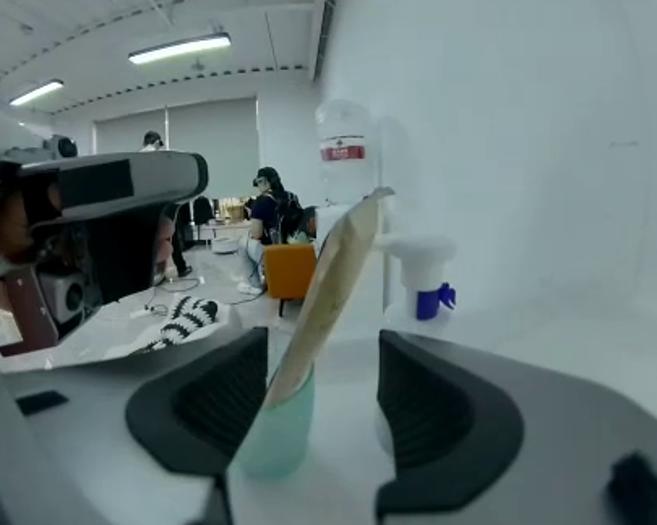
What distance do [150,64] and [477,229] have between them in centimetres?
447.3

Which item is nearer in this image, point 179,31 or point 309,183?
point 179,31

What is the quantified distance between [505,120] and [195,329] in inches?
44.65

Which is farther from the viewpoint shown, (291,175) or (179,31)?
(291,175)

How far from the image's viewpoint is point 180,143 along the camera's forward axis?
362.0cm

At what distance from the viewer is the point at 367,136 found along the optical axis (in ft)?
3.205

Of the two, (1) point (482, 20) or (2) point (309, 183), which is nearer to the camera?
(1) point (482, 20)

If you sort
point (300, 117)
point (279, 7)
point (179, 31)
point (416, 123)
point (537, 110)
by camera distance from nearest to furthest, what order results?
point (537, 110)
point (416, 123)
point (279, 7)
point (179, 31)
point (300, 117)

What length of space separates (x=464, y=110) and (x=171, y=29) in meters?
3.039

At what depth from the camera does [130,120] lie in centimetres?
326.5

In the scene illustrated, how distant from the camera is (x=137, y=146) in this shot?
3.477 m

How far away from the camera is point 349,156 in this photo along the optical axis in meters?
0.973

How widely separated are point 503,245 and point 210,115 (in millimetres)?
4651

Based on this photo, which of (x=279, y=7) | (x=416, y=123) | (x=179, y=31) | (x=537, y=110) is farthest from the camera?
(x=179, y=31)

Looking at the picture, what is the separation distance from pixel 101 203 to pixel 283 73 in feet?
14.841

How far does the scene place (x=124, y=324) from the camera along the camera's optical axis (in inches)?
74.39

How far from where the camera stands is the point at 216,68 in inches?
116.47

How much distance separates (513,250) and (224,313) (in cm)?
101.4

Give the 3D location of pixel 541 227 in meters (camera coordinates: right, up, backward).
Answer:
(0.362, 0.043, -0.343)

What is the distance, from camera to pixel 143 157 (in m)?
0.097

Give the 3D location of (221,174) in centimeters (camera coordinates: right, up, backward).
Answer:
(-193.3, 153.8, -395.5)

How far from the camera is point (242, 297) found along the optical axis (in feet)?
7.480

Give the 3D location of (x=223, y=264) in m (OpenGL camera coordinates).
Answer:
(-1.383, -0.063, -3.094)
